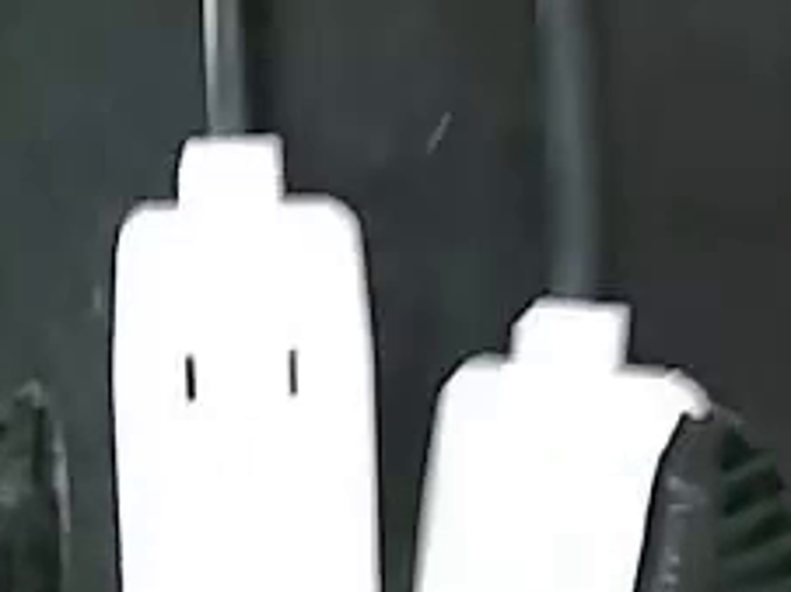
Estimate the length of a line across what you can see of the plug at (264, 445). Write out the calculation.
Actual size ≈ 3.1 cm
Edge pixels: (118, 450), (373, 442)
Apparent size = √((373 − 118)² + (450 − 442)²) = 255 px
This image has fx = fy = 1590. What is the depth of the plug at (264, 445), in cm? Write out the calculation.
Depth = focal length × actual size ÷ apparent size = 1590 × 3.1 ÷ 255 = 19.3 cm
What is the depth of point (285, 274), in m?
0.187
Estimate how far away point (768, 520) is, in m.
0.113
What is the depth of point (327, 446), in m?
0.186
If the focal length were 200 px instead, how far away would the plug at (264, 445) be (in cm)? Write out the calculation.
Depth = focal length × actual size ÷ apparent size = 200 × 3.1 ÷ 255 = 2.4 cm
